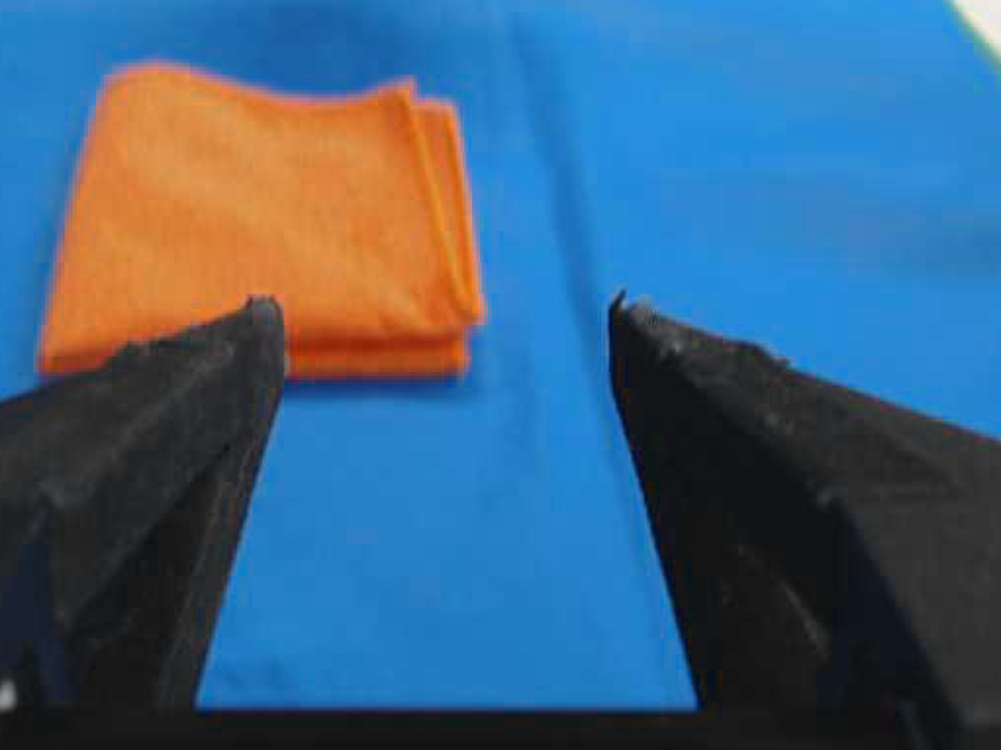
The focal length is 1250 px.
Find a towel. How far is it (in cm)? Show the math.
Position in the image: (255, 218)
Edge pixels: (65, 218), (471, 225)
Size in the image = sqrt((471 - 65)^2 + (225 - 218)^2) = 406 px
True size: about 14.7 cm
Depth = focal length * true size / size in the image = 1250 * 14.7 / 406 = 45.3 cm
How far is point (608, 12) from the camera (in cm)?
62.3
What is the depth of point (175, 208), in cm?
45.2
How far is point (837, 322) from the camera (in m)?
0.464
